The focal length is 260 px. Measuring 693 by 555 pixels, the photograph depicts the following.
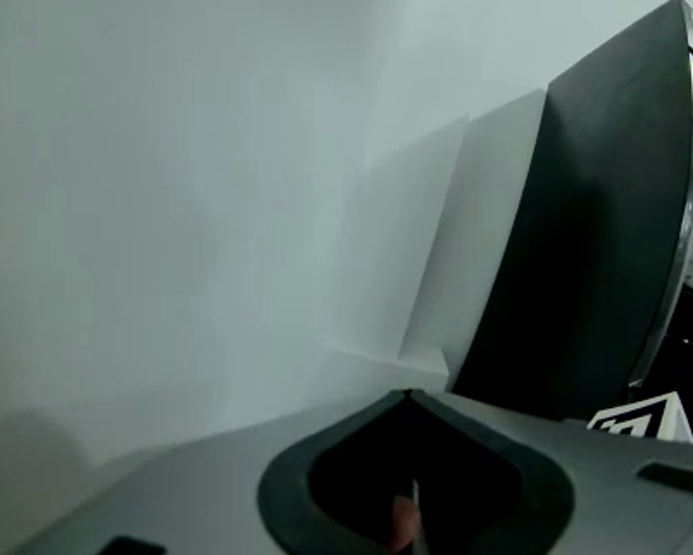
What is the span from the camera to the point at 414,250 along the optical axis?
0.433m

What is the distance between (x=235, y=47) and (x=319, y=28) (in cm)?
14.2

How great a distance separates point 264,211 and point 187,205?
13.2 cm

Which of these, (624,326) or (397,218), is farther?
(397,218)

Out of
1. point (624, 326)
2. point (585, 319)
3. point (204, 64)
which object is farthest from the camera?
point (204, 64)

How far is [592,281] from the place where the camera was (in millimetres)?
234

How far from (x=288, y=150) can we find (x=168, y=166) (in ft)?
0.671

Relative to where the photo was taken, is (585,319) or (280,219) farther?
(280,219)

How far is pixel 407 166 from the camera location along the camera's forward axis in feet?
1.321

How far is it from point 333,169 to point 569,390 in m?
0.451

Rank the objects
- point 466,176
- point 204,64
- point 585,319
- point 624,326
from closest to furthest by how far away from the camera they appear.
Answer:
point 624,326
point 585,319
point 204,64
point 466,176

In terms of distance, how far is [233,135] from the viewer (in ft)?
1.228

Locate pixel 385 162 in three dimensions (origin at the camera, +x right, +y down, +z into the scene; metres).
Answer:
(0.059, -0.190, 0.404)

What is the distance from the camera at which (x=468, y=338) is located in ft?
1.735

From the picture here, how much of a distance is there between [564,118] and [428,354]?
0.547 m

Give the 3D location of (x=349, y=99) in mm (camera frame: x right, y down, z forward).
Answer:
(-6, -278, 361)

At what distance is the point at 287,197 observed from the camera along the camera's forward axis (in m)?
0.397

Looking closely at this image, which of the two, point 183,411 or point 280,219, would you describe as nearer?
point 280,219

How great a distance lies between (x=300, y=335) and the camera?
44.7cm

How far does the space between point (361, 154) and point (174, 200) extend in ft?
1.020

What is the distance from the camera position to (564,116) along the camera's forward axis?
0.324m

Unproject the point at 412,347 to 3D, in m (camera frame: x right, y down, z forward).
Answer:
(0.136, 0.149, 0.528)

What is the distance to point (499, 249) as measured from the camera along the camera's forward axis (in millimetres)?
479
